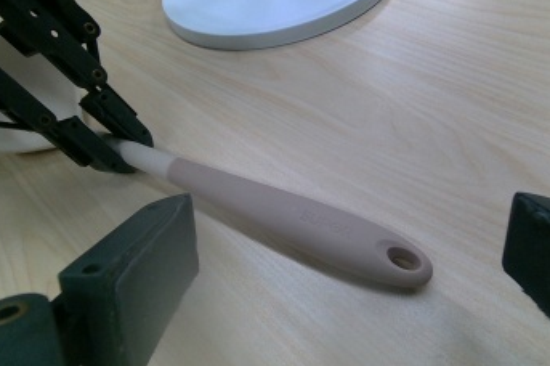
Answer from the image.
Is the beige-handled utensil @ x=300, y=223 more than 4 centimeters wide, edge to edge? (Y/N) N
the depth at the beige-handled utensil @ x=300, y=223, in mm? about 145 millimeters
